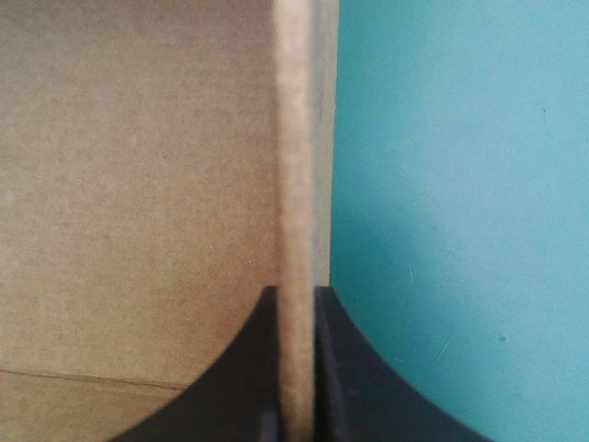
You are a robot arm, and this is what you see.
<question>What distance separates the bare cover @ x=460, y=184 from the camera in mm?</question>
<answer>354</answer>
<question>what is distance of the spot at pixel x=462, y=369 to the camera
[mm]</question>
<answer>325</answer>
<question>Camera distance of the spot at pixel x=430, y=305 in mm?</question>
<answer>342</answer>
<question>Does the spot at pixel x=516, y=312 appear deeper in the image than the spot at pixel x=270, y=396? Return a boolean.</question>
<answer>True</answer>
<question>Estimate depth: the spot at pixel x=541, y=13. [mm]</question>
<answer>364</answer>
